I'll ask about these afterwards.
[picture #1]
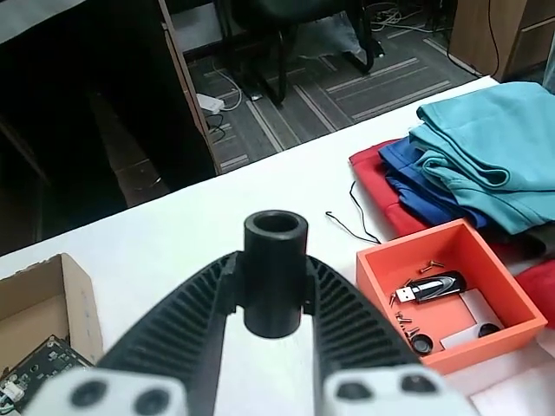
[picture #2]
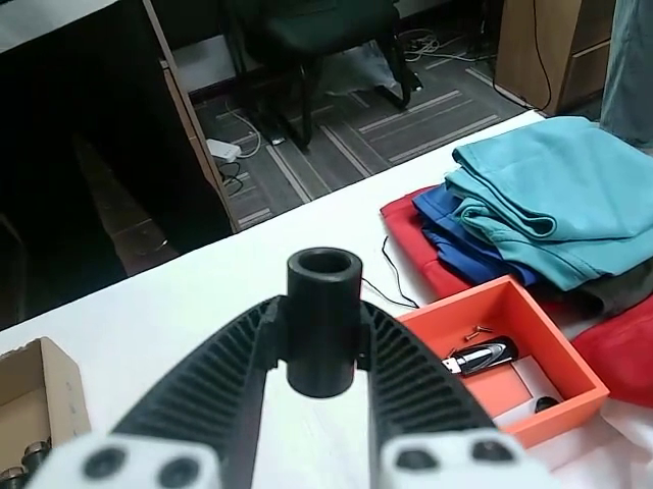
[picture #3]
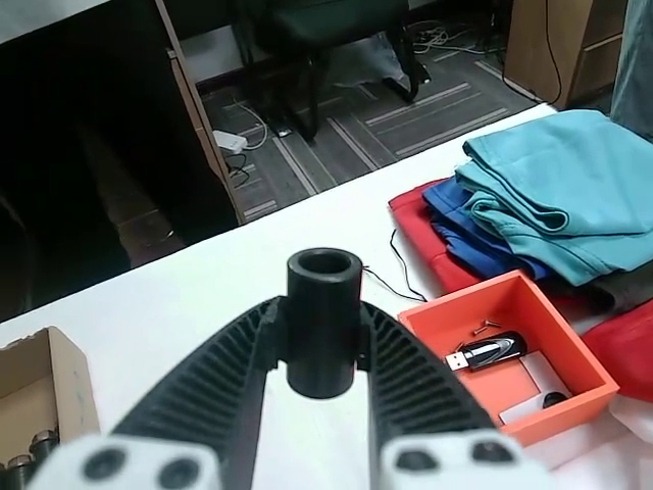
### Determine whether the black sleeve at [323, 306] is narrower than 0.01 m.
no

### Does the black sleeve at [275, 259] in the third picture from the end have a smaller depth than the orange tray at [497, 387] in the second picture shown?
yes

